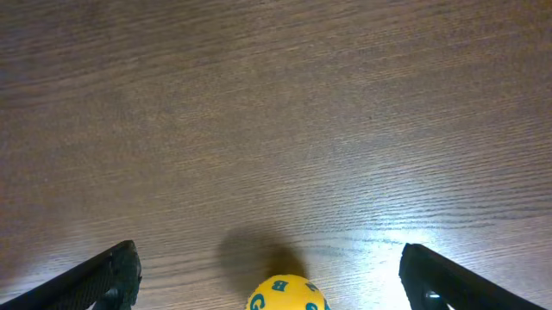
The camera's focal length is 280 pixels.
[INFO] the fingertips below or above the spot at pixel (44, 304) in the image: Above.
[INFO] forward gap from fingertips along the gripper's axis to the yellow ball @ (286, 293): 6.4 cm.
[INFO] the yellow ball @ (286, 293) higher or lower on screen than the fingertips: Lower.
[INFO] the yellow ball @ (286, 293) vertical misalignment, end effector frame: Down 9.7 cm.
